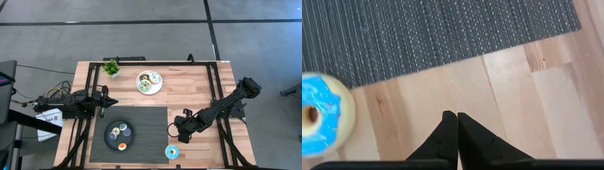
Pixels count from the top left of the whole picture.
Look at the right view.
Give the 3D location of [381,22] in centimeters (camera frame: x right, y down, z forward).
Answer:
(-7.6, -6.6, 20.2)

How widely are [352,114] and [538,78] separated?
191 mm

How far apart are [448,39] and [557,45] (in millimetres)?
112

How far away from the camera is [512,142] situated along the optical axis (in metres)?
0.199

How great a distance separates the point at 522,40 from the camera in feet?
0.682

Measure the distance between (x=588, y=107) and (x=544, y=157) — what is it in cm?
6.7

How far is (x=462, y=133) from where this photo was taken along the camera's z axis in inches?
3.40

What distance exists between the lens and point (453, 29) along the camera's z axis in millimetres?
205

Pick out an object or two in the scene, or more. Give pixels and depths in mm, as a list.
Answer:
- blue-iced donut (306, 115): 171 mm

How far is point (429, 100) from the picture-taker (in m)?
0.198

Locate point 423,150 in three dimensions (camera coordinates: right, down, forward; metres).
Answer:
(-0.010, 0.022, 0.065)

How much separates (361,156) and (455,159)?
16.7 cm

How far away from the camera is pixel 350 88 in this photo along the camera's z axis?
19.5 centimetres

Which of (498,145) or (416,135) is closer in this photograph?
(498,145)

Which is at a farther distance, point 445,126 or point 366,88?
point 366,88

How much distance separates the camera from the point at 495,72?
0.204 meters

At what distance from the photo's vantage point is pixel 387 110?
0.196m
